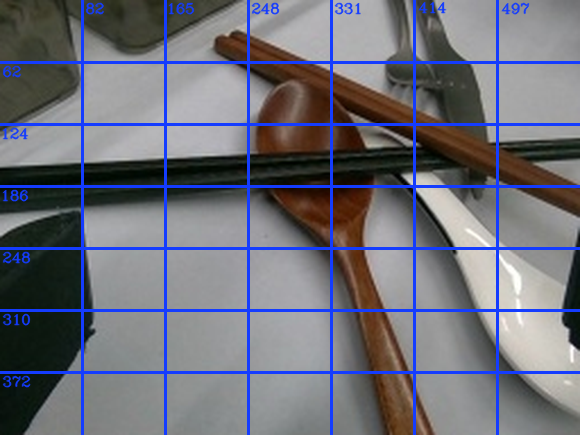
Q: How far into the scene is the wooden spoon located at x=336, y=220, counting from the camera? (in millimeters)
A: In this image, the depth of the wooden spoon located at x=336, y=220 is roughly 168 mm.
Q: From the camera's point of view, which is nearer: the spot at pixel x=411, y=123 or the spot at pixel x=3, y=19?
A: Between the spot at pixel x=411, y=123 and the spot at pixel x=3, y=19, the lens is nearest to the spot at pixel x=3, y=19.
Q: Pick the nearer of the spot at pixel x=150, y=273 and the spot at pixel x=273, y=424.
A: From the camera's viewpoint, the closer of the spot at pixel x=150, y=273 and the spot at pixel x=273, y=424 is the spot at pixel x=273, y=424.
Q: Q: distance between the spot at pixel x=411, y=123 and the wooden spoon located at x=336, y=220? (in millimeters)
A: The real-world distance between the spot at pixel x=411, y=123 and the wooden spoon located at x=336, y=220 is approximately 54 mm.
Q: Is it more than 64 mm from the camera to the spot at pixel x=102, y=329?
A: yes
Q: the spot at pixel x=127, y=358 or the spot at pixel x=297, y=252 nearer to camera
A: In this photo, of the spot at pixel x=127, y=358 and the spot at pixel x=297, y=252, the one closer to the camera is the spot at pixel x=127, y=358.
